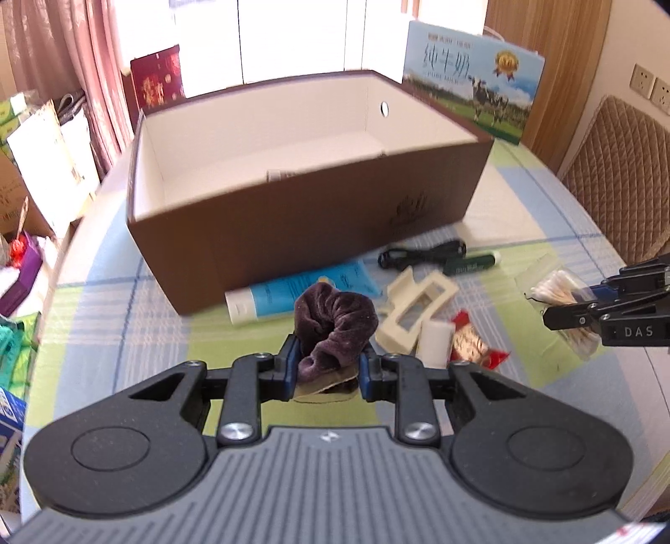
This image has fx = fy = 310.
Given the spot at (317, 181) and the spot at (413, 70), the farther one from the lens is the spot at (413, 70).
Going straight from the spot at (61, 282) to the spot at (264, 411) covers 30 cm.
The spot at (587, 321) sits 16 cm from the camera.
Looking through the camera, the spot at (73, 327) is about 24 cm away.
